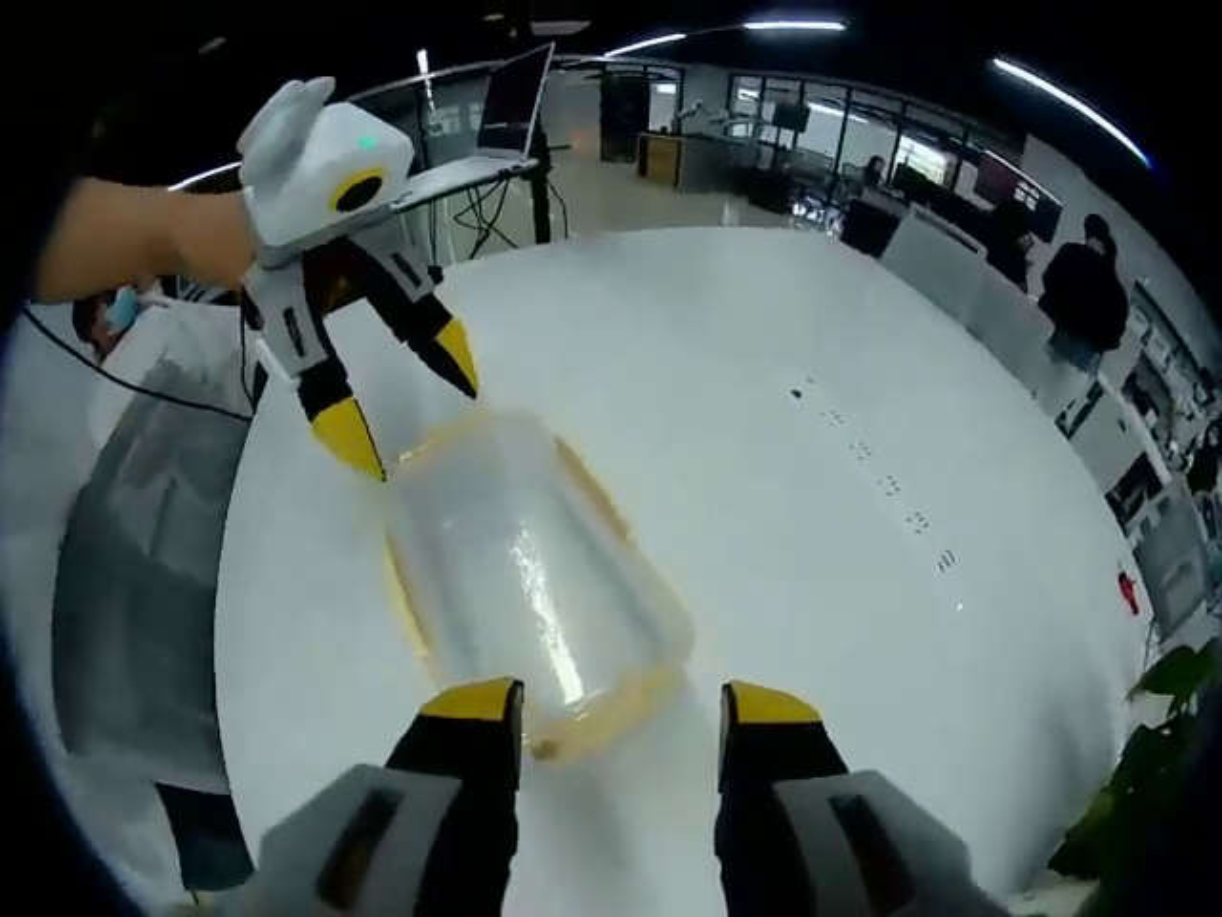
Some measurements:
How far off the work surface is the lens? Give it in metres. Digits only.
0.237
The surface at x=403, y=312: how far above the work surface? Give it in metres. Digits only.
0.141
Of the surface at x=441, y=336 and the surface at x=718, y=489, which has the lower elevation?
surface at x=718, y=489
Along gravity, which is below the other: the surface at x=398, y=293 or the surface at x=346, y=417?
surface at x=346, y=417
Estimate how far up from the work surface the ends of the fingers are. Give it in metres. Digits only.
0.101
